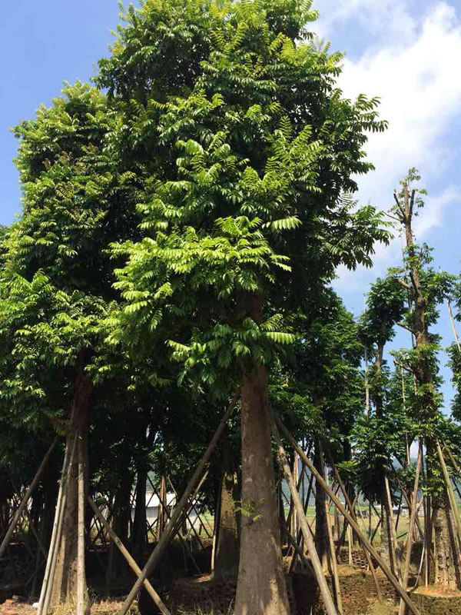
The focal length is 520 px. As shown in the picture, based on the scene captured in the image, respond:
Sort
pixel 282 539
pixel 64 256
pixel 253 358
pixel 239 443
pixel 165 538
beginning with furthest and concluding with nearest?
1. pixel 282 539
2. pixel 239 443
3. pixel 64 256
4. pixel 165 538
5. pixel 253 358

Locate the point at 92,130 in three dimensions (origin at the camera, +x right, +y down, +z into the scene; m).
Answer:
(-3.50, -4.49, 13.07)

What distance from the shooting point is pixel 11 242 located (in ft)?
40.4

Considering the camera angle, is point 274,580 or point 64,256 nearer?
point 274,580

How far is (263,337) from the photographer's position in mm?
8344

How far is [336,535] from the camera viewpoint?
22766mm

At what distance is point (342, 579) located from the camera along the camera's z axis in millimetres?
14336

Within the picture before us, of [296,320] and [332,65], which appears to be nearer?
[332,65]

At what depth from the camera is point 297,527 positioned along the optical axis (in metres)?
17.0

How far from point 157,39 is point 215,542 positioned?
1434cm

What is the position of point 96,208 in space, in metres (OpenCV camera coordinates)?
(-3.10, -2.29, 11.93)

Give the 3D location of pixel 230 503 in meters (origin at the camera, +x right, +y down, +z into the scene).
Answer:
(-0.01, 5.92, 15.53)

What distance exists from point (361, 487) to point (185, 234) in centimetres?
1218

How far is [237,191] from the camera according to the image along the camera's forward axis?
8.90 m

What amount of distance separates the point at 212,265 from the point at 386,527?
40.5ft

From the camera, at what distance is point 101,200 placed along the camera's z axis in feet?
38.6

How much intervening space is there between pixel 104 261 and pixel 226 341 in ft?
18.6

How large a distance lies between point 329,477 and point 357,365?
177 inches

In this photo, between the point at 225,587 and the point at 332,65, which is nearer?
the point at 332,65

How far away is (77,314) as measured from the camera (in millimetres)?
11133

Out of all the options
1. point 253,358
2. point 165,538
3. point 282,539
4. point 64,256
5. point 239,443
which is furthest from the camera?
point 282,539

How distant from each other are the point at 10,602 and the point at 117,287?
10564mm

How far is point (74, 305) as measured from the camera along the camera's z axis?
11.3m
